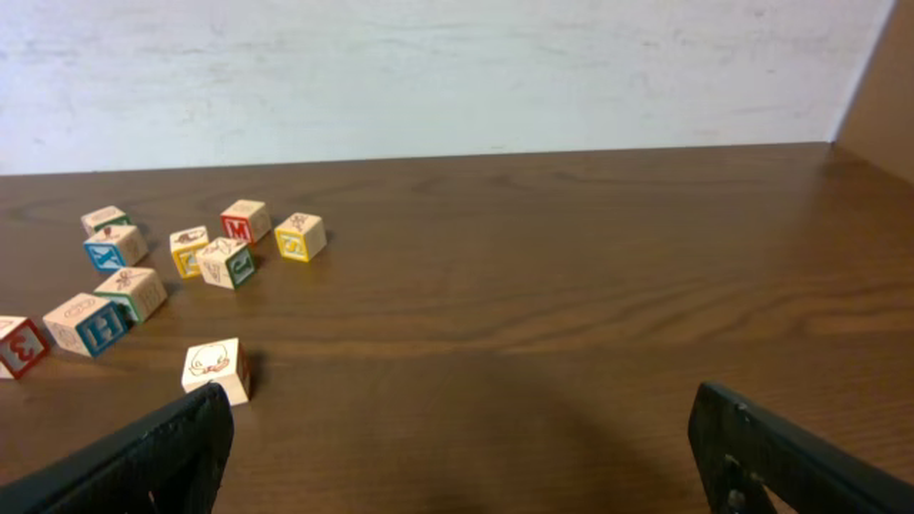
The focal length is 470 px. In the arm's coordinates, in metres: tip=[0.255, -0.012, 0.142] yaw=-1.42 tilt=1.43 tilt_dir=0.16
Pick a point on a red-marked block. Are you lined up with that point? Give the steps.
Red-marked block: pixel (246, 222)
Spot straight below the gripper: below the image
Error right in the image ≈ -0.197 m
Error up in the image ≈ 0.308 m
Image right, in the arm's axes = (cos(yaw), sin(yaw)) = (cos(-1.42), sin(-1.42)) = (0.150, -0.989)
Image up, in the arm's axes = (-sin(yaw), cos(yaw)) = (0.989, 0.150)
Move = error right × image right + error up × image up = -0.197 × (0.150, -0.989) + 0.308 × (0.989, 0.150) = (0.275, 0.241) m
New position = tip + move = (0.255, -0.012) + (0.275, 0.241) = (0.530, 0.229) m
Distance to move = √(0.275² + 0.241²) = 0.366 m
Lined up (within 0.02 m)? 0.366 ≥ 0.02, so no
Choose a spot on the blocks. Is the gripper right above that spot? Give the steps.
Blocks: pixel (226, 263)
Spot straight below the gripper: below the image
Error right in the image ≈ -0.188 m
Error up in the image ≈ 0.242 m
Image right, in the arm's axes = (cos(yaw), sin(yaw)) = (cos(-1.42), sin(-1.42)) = (0.150, -0.989)
Image up, in the arm's axes = (-sin(yaw), cos(yaw)) = (0.989, 0.150)
Move = error right × image right + error up × image up = -0.188 × (0.150, -0.989) + 0.242 × (0.989, 0.150) = (0.211, 0.222) m
New position = tip + move = (0.255, -0.012) + (0.211, 0.222) = (0.466, 0.210) m
Distance to move = √(0.211² + 0.222²) = 0.306 m
Lined up (within 0.02 m)? 0.306 ≥ 0.02, so no
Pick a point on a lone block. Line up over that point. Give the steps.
Lone block: pixel (216, 367)
Spot straight below the gripper: below the image
Error right in the image ≈ -0.147 m
Error up in the image ≈ 0.132 m
Image right, in the arm's axes = (cos(yaw), sin(yaw)) = (cos(-1.42), sin(-1.42)) = (0.150, -0.989)
Image up, in the arm's axes = (-sin(yaw), cos(yaw)) = (0.989, 0.150)
Move = error right × image right + error up × image up = -0.147 × (0.150, -0.989) + 0.132 × (0.989, 0.150) = (0.108, 0.165) m
New position = tip + move = (0.255, -0.012) + (0.108, 0.165) = (0.363, 0.153) m
Distance to move = √(0.108² + 0.165²) = 0.197 m
Lined up before moving (within 0.02 m)? 0.197 ≥ 0.02, so no
